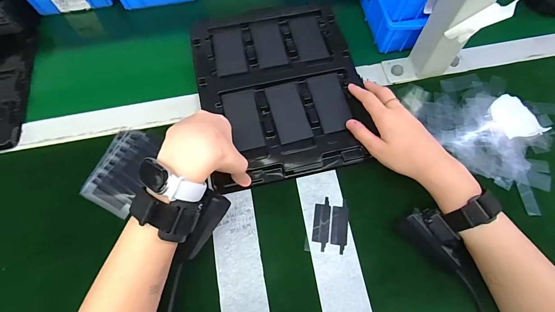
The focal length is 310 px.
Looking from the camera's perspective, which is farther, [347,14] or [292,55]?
[347,14]

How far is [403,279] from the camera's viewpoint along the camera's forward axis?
34.6cm

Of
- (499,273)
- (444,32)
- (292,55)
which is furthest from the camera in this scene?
(292,55)

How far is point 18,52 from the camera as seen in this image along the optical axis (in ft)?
1.619

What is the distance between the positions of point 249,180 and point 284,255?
0.097 meters

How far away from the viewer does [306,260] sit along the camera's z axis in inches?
13.91

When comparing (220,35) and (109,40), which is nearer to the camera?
(220,35)

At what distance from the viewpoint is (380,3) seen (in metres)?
0.437

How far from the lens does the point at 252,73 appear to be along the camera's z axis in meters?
0.444

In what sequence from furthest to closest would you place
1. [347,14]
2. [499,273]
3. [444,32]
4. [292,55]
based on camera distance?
1. [347,14]
2. [292,55]
3. [444,32]
4. [499,273]

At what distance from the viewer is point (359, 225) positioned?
368mm

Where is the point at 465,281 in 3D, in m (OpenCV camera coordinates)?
(0.202, 0.135, 0.334)

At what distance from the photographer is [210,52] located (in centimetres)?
45.4

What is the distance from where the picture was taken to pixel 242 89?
431mm

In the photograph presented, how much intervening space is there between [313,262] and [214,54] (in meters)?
0.319

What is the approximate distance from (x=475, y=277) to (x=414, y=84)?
10.43 inches

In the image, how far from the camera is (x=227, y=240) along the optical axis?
36.5cm

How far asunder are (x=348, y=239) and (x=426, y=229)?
3.33 inches

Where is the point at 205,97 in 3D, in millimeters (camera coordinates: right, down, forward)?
(-99, -82, 430)

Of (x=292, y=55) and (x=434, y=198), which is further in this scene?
(x=292, y=55)

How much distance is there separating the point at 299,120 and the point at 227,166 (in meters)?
0.148

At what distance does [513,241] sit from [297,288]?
0.231m

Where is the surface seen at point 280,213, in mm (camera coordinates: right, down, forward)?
(4, 70, 377)
